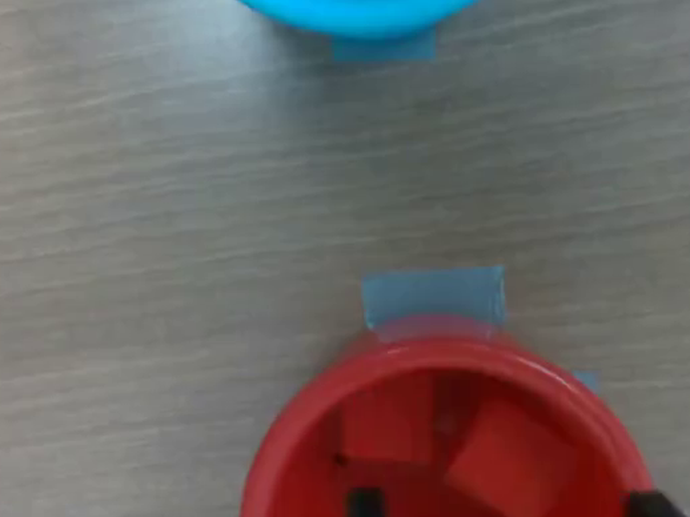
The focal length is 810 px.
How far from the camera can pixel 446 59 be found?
24.4 cm

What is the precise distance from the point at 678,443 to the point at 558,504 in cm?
4.5

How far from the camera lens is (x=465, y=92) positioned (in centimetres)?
24.5

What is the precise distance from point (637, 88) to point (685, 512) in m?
0.132

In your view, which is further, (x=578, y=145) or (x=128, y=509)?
(x=128, y=509)

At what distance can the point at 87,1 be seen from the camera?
249 mm

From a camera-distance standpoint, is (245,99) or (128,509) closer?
(245,99)

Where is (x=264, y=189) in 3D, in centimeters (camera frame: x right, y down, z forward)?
(-2.5, -2.1, 25.3)

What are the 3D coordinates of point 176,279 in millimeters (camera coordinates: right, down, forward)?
(-54, 7, 259)

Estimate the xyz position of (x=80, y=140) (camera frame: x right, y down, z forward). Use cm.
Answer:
(-8.3, -3.7, 25.5)

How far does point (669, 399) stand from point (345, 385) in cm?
12.3

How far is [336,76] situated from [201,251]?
0.069 metres

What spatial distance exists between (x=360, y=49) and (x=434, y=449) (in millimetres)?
125

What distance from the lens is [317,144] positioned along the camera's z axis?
250 mm

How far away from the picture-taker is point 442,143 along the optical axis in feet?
0.811

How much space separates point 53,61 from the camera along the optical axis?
0.828ft

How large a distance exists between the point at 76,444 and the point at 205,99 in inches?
4.74

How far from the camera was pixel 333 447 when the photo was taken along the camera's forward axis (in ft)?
0.823

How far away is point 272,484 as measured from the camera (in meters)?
0.187

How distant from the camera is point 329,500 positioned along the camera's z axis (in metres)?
0.248
